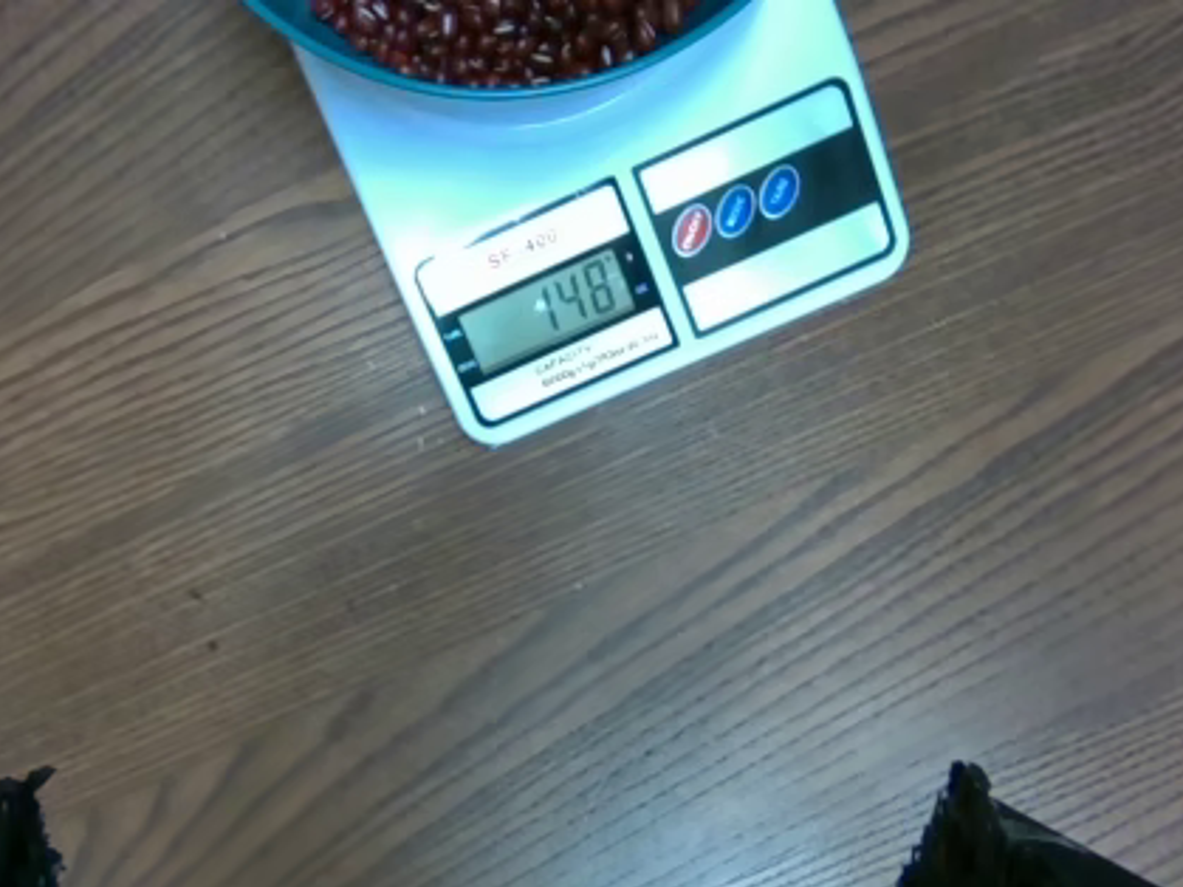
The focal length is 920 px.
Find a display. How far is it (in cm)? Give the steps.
Location: (574, 298)
Edge pixels: (471, 343), (622, 279)
Apparent span = √((622 - 471)² + (343 - 279)²) = 164 px
Physical span ≈ 5.1 cm
Depth = focal length × physical span / apparent span = 920 × 5.1 / 164 = 28.6 cm
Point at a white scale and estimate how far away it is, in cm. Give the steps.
Location: (639, 216)
Edge pixels: (386, 256), (853, 56)
Apparent span = √((853 - 386)² + (256 - 56)²) = 508 px
Physical span ≈ 15.3 cm
Depth = focal length × physical span / apparent span = 920 × 15.3 / 508 = 27.7 cm
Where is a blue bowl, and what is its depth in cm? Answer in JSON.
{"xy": [343, 57], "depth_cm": 23.3}
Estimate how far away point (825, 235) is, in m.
0.28
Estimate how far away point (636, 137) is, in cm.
27.6
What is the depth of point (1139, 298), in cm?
29.8
